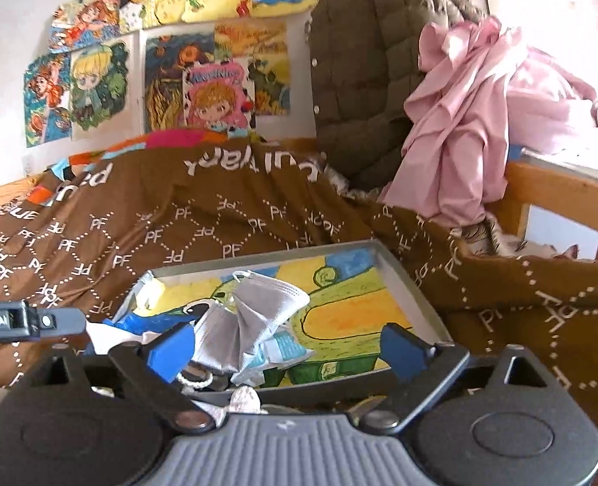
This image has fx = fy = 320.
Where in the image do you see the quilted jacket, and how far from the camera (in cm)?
362,76, 69.4 centimetres
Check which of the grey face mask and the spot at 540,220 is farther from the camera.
the spot at 540,220
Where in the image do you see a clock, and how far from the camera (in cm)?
can't see any clock
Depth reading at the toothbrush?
can't see any toothbrush
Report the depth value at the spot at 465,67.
44.2 centimetres
